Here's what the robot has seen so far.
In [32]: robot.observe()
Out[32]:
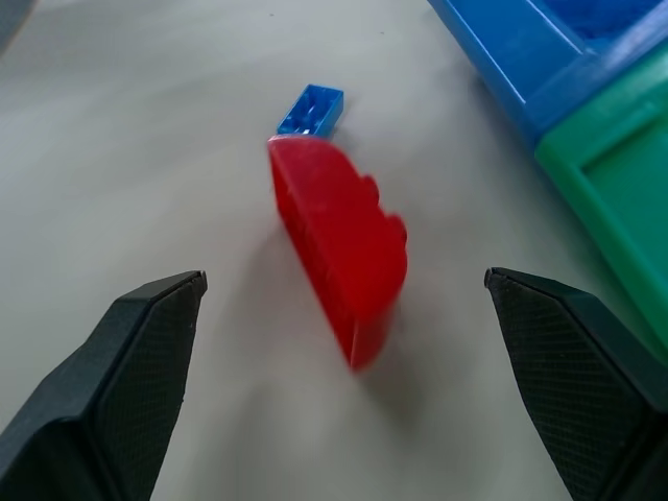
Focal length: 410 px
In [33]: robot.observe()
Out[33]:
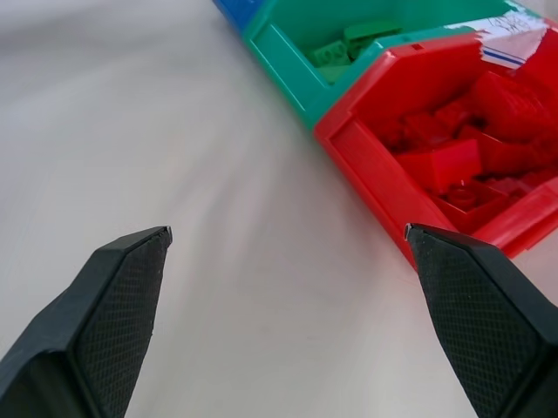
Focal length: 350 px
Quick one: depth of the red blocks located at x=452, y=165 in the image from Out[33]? 193 mm.
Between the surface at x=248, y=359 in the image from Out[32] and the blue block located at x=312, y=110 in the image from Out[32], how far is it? About 97 mm, straight-line.
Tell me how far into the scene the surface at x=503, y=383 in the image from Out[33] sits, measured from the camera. Estimated at 61 mm.
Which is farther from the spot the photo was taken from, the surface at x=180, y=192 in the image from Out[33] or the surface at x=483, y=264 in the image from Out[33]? Looks like the surface at x=180, y=192 in the image from Out[33].
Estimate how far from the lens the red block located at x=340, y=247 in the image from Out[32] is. I'd estimate 96 mm.
